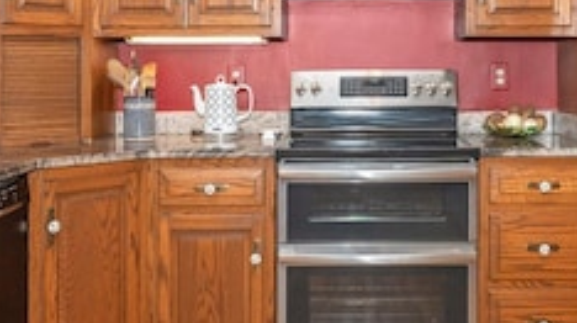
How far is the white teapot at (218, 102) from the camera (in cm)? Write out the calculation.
Opposite edges: (193, 106), (255, 106)
Real size ≈ 27.4 cm
Size in pixels = 255 - 193 = 62 px
Focal length ≈ 880 px
Depth = focal length · real size / size in pixels = 880 · 27.4 / 62 = 388.9 cm
